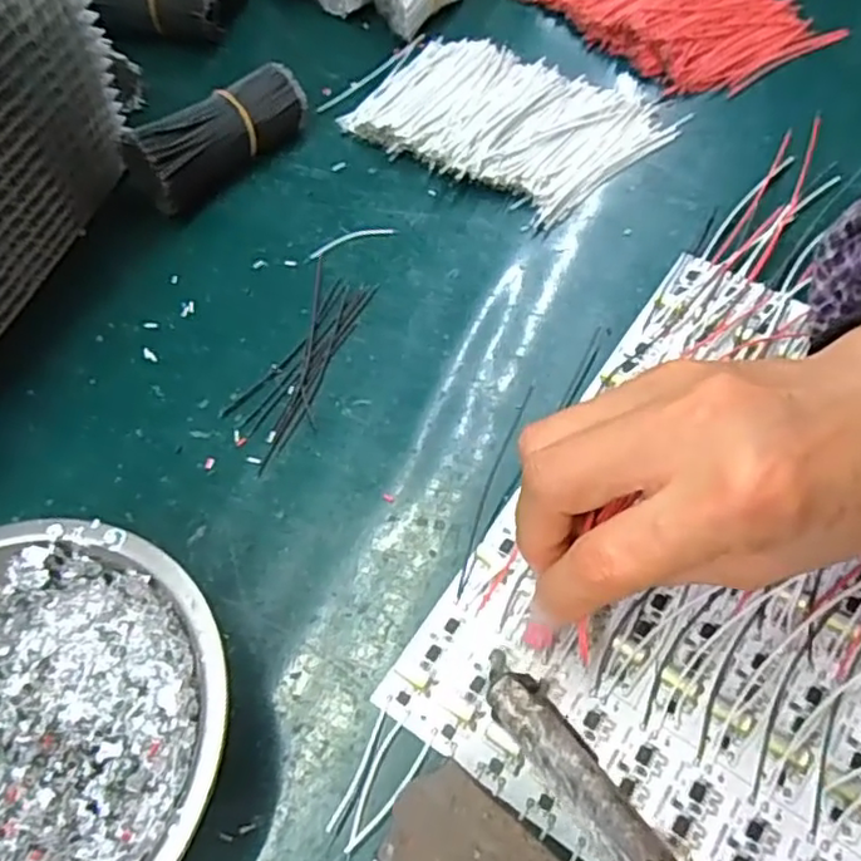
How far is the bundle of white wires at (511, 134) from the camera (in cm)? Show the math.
Endpoints: (338, 122), (687, 116)
Real size ~ 17.6 cm
Apparent size = sqrt((687 - 338)**2 + (122 - 116)**2) = 349 px
Focal length ~ 750 px
Distance from the camera = focal length * real size / apparent size = 750 * 17.6 / 349 = 37.8 cm
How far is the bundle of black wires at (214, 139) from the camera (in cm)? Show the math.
Endpoints: (135, 184), (306, 100)
Real size ~ 9.2 cm
Apparent size = sqrt((306 - 135)**2 + (184 - 100)**2) = 191 px
Distance from the camera = focal length * real size / apparent size = 750 * 9.2 / 191 = 36.1 cm
